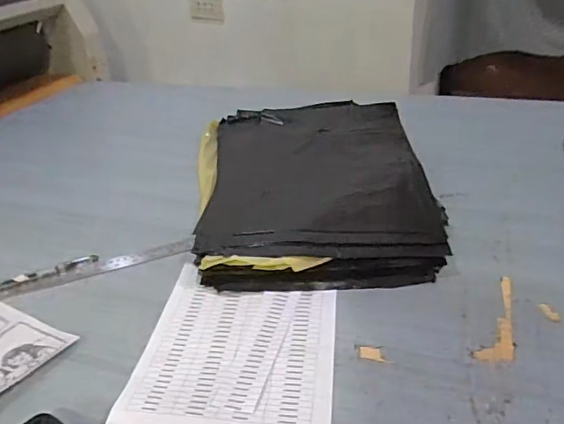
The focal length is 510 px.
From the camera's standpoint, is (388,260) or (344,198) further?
(344,198)

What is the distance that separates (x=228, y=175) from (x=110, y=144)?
2.081ft

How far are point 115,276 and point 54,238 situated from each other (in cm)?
51.3

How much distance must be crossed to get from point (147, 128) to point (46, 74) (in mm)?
407

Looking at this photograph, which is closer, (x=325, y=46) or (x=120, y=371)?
(x=120, y=371)

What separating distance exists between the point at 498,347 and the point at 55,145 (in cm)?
116.6

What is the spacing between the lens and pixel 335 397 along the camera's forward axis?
50.5cm

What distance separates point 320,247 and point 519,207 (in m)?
0.35

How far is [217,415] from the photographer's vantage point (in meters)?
0.49

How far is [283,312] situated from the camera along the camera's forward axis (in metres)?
0.61

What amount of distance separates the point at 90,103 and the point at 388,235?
3.636 feet

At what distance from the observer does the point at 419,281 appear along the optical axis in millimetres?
649

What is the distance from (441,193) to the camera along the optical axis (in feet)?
2.80

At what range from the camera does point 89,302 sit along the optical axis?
654 mm

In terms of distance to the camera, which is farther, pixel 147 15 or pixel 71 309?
pixel 147 15

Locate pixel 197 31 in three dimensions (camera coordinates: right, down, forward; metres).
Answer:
(-0.282, -0.599, 1.708)

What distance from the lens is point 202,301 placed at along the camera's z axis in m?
0.64

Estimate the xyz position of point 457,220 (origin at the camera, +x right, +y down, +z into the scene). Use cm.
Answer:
(26.1, 1.3, 76.6)

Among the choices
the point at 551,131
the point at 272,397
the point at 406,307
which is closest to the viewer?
the point at 272,397

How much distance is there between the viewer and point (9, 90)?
5.041ft

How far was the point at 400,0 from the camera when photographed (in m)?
1.47

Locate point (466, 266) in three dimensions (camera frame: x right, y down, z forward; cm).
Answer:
(23.9, 7.1, 66.6)

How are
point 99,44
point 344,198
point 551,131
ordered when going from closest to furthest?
point 344,198 → point 551,131 → point 99,44
